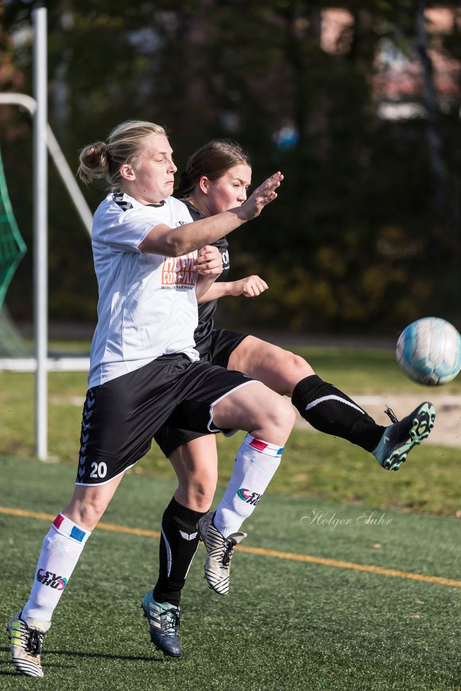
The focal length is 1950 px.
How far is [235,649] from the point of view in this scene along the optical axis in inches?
318

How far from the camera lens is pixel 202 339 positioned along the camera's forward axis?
8062mm

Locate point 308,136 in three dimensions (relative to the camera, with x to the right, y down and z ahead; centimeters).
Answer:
(194, -519, 4859)

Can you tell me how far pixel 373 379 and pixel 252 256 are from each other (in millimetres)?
20840

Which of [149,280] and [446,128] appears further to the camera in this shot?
[446,128]

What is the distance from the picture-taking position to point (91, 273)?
5422cm

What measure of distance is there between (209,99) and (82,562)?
131ft

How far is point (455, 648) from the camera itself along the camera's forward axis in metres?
8.16

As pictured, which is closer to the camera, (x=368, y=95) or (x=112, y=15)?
(x=112, y=15)

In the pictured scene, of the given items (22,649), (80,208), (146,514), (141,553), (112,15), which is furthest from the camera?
(112,15)

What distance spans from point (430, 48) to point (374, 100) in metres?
2.21

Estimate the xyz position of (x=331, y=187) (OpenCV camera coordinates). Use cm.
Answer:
(245, -384, 4725)

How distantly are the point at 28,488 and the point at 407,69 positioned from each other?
117 ft

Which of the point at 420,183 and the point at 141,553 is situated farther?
the point at 420,183

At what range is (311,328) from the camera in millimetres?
46875

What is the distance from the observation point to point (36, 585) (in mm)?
7145

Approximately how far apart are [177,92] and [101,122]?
3.02 metres

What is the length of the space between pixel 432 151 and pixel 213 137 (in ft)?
20.2

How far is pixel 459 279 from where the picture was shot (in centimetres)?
4391

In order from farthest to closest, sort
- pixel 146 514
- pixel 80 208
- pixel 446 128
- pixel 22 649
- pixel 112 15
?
pixel 446 128 > pixel 112 15 > pixel 80 208 > pixel 146 514 > pixel 22 649

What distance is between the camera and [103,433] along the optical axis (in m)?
6.97

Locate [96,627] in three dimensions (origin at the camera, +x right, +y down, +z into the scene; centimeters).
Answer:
(-59, 125, 866)

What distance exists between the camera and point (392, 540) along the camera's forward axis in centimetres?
1262
